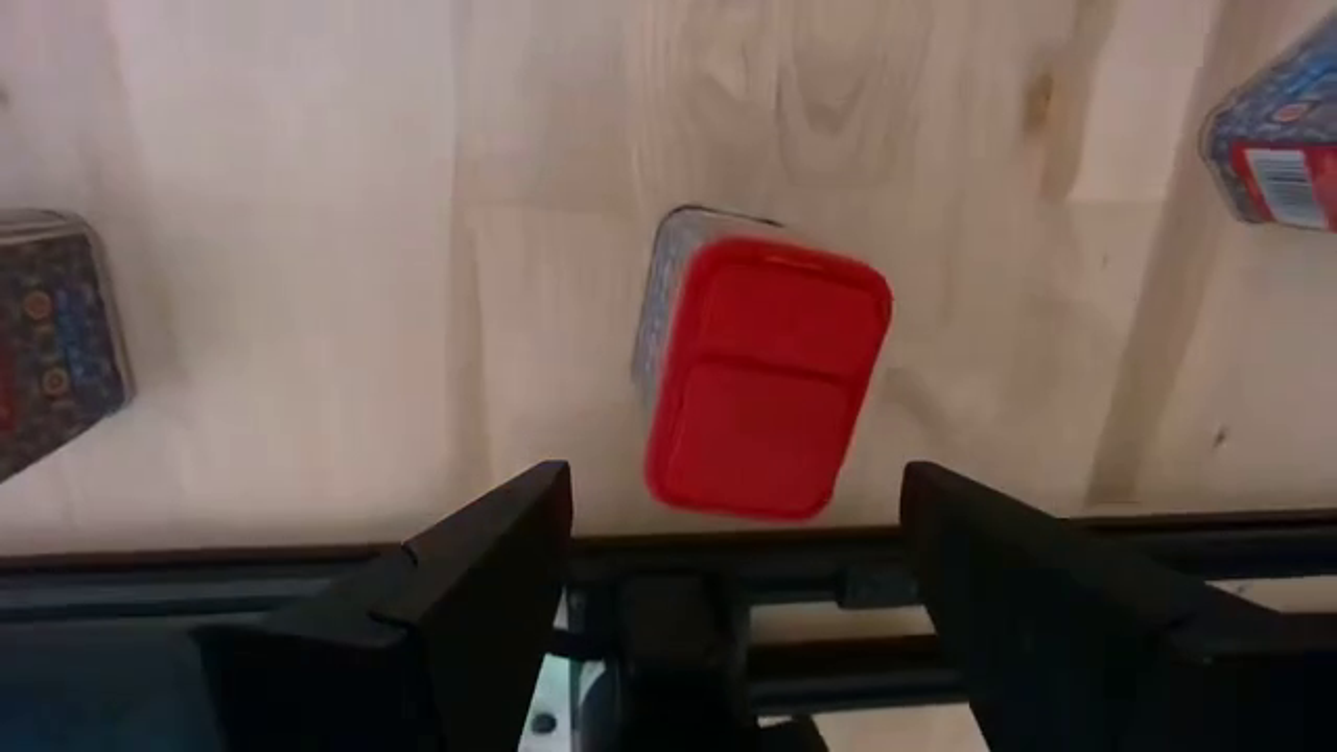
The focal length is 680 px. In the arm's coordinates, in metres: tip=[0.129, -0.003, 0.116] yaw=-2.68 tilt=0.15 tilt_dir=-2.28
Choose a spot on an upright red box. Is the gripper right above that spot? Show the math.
Upright red box: at (757, 374)
Going straight down, the gripper lands at: (696, 420)
Error right in the image ≈ 0.013 m
Error up in the image ≈ 0.010 m
Image right, in the arm's axes = (cos(yaw), sin(yaw)) = (cos(-2.68), sin(-2.68)) = (-0.895, -0.445)
Image up, in the arm's axes = (-sin(yaw), cos(yaw)) = (0.445, -0.895)
Move = error right * image right + error up * image up = 0.013 * (-0.895, -0.445) + 0.010 * (0.445, -0.895) = (-0.007, -0.015) m
New position = tip + move = (0.129, -0.003) + (-0.007, -0.015) = (0.122, -0.018) m
Distance to move = sqrt((-0.007)^2 + (-0.015)^2) = 0.017 m
Lined up (within 0.02 m)? 0.017 < 0.02, so yes
